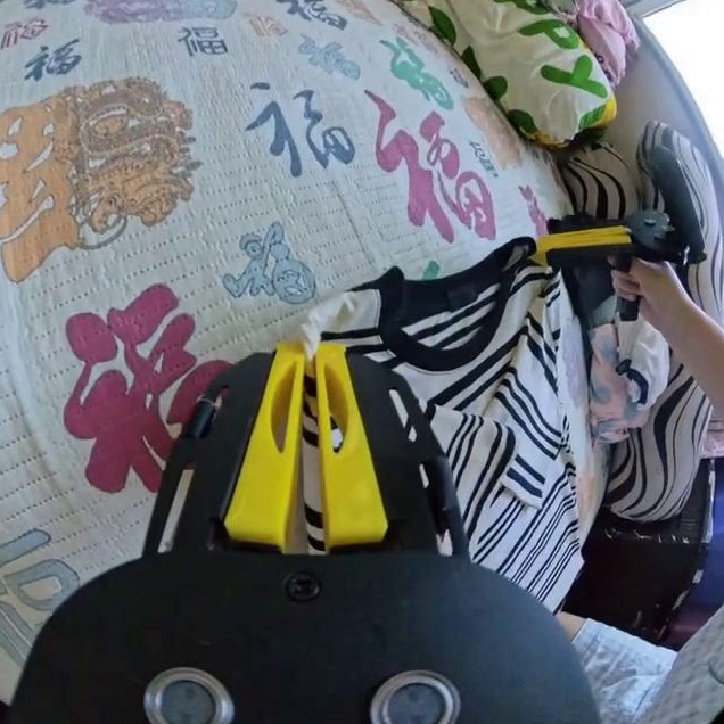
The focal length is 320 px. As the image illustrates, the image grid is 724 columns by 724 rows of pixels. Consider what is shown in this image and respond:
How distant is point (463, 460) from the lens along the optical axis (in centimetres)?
32.1

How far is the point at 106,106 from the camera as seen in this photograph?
0.495 feet

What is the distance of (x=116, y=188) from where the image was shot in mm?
163

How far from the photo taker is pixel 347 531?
6.4 cm

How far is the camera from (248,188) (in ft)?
0.727

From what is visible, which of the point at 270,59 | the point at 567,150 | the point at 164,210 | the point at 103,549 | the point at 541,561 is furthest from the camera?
the point at 567,150

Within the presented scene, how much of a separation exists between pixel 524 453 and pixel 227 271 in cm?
42.3

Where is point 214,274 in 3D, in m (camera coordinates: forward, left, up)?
(0.205, 0.104, 0.061)

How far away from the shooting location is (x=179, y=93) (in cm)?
18.7

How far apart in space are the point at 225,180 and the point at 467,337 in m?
0.281

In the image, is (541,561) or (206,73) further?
(541,561)

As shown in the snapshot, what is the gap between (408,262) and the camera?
306 mm

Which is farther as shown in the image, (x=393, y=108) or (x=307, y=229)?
(x=393, y=108)

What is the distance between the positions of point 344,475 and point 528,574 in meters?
0.578

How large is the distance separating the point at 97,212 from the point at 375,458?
23.8 cm

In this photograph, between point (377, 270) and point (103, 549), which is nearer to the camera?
point (103, 549)

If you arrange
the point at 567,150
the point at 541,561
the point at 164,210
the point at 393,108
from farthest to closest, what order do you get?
the point at 567,150 → the point at 541,561 → the point at 393,108 → the point at 164,210

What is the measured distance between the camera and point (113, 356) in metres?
0.164

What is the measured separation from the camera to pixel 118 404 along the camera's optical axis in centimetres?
16.4

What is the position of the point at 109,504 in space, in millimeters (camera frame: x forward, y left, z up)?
(153, 158, -98)

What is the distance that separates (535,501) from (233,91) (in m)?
0.636

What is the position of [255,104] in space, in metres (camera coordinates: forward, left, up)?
(0.228, 0.093, 0.244)

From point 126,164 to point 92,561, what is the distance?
0.950ft
